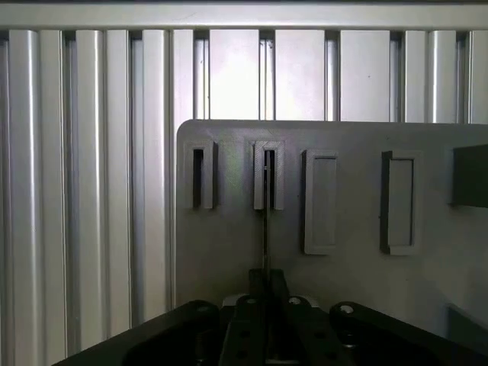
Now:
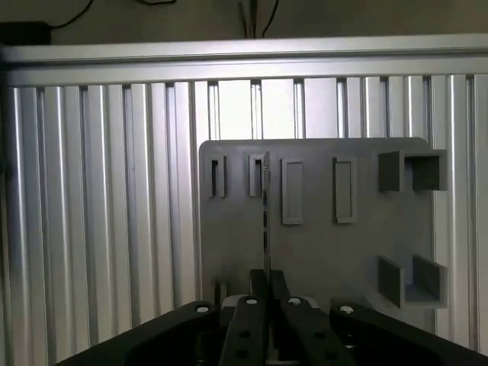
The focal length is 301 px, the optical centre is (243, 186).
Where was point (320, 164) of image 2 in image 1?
[364, 160]
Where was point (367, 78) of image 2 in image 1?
[437, 33]
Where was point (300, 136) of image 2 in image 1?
[331, 118]
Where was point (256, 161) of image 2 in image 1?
[265, 152]
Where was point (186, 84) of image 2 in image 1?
[161, 33]
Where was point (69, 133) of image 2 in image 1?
out of view
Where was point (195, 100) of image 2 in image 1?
[174, 57]
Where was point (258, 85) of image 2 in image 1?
[271, 39]
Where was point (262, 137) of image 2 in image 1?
[274, 117]
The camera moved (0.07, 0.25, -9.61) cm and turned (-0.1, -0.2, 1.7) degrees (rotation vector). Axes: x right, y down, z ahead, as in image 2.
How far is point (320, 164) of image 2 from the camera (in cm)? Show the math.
Same point in image 1: (364, 160)
Lens distortion: small
With the camera's turn undone = (364, 160) rotated by (0.1, 0.2, -1.7) degrees = (364, 156)
Shift in x = 364 − 320 = 44 px
Pixels from centre = 364 − 243 = 121 px
Depth = (focal length × move right − pixels from centre × move ahead) ÷ shift = (301 × 0.07 − 121 × (-9.61)) ÷ 44 = (21.07 − (-1162.81)) ÷ 44 = 1183.88 ÷ 44 = 26.9 cm
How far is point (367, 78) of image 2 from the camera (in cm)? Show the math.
Same point in image 1: (437, 33)
Lens distortion: small
With the camera's turn undone = (437, 33) rotated by (0.1, 0.2, -1.7) degrees = (434, 26)
Shift in x = 434 − 367 = 67 px
Pixels from centre = 434 − 243 = 191 px
Depth = (focal length × move right − pixels from centre × move ahead) ÷ shift = (301 × 0.07 − 191 × (-9.61)) ÷ 67 = (21.07 − (-1835.51)) ÷ 67 = 1856.58 ÷ 67 = 27.7 cm
